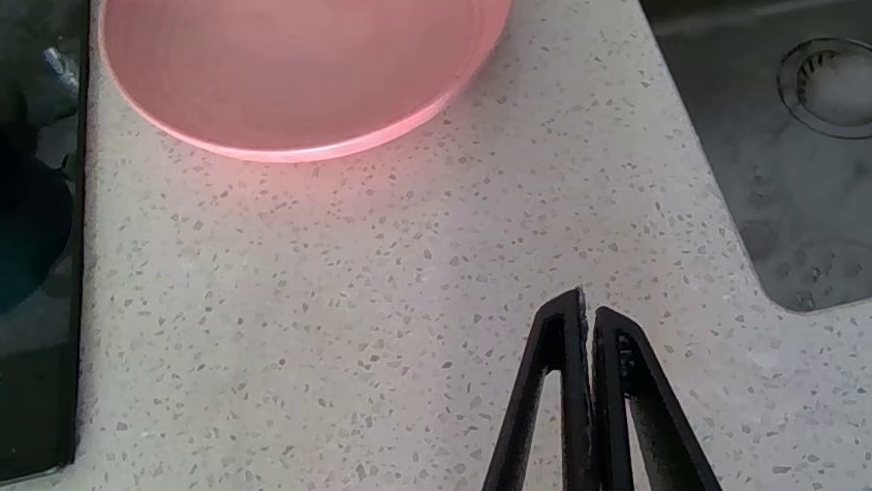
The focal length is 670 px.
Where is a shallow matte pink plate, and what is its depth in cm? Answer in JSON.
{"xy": [299, 49], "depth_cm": 34.6}
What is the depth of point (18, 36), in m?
0.35
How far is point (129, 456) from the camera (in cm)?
26.5
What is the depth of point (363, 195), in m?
0.31
